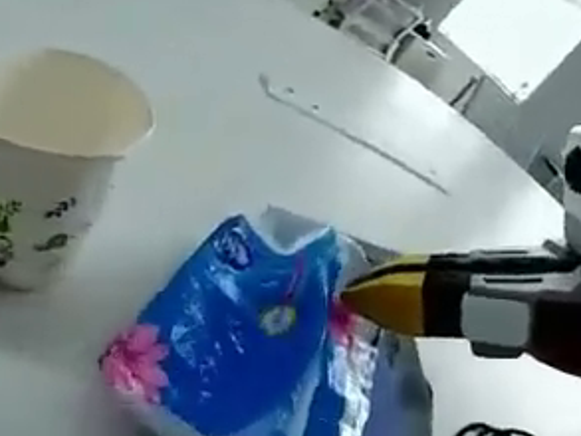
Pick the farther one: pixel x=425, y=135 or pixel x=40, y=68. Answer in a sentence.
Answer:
Depth comparison of pixel x=425, y=135 and pixel x=40, y=68: the farther is pixel x=425, y=135.
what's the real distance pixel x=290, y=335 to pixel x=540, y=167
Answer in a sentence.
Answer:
The estimated distance from pixel x=540, y=167 to pixel x=290, y=335 is 2577 millimeters.
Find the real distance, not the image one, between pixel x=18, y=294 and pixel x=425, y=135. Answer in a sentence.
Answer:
The distance of pixel x=18, y=294 from pixel x=425, y=135 is about 640 millimeters.
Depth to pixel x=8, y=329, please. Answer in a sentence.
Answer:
Measured from the camera, pixel x=8, y=329 is 132 millimeters away.
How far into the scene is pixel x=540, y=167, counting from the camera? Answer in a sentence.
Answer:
The camera's distance to pixel x=540, y=167 comes out to 2219 millimeters.
